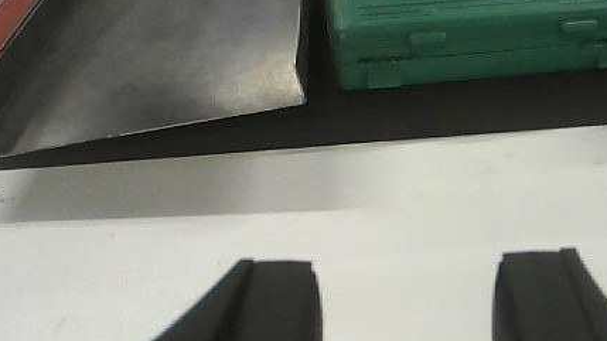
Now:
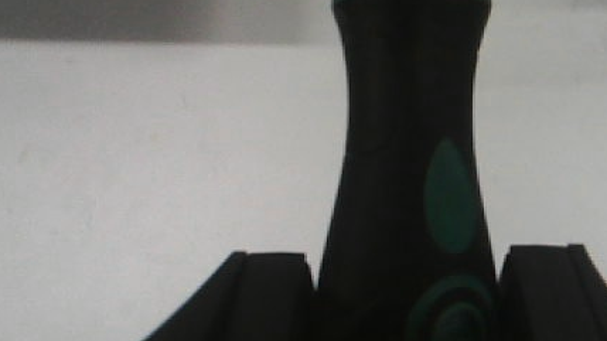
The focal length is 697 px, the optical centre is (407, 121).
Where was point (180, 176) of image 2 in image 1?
hidden
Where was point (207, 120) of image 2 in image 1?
hidden
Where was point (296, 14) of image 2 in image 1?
[329, 185]
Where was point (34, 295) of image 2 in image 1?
out of view
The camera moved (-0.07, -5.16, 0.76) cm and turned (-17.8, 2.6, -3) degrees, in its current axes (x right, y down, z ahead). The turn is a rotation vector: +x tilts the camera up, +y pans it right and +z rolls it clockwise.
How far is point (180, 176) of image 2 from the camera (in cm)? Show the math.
Match in image 1: hidden, so can't triangulate
Estimated depth ≈ 52.1 cm
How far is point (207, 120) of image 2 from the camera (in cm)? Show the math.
Match in image 1: hidden, so can't triangulate
Estimated depth ≈ 55.3 cm
